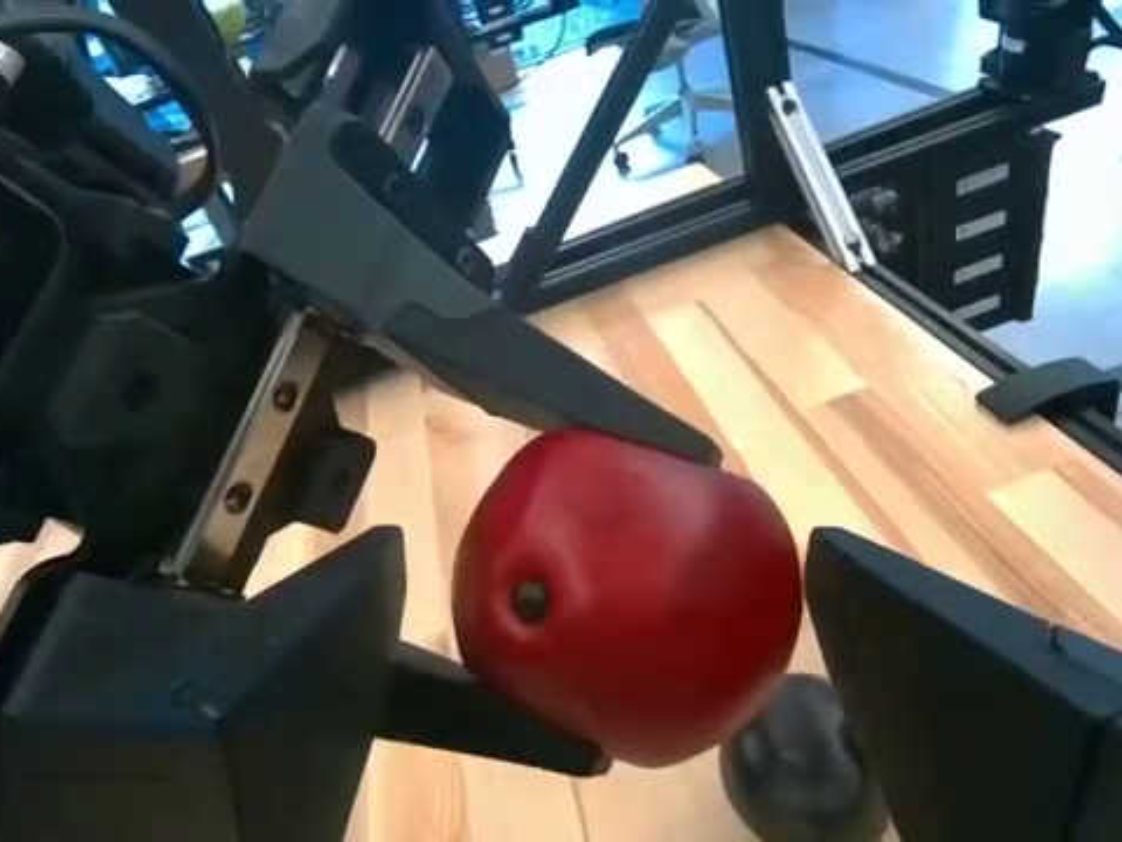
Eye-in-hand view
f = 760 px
Question: I'm curious how wide the red fruit is. In mm, please. Answer in JSON.
Answer: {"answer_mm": 50}

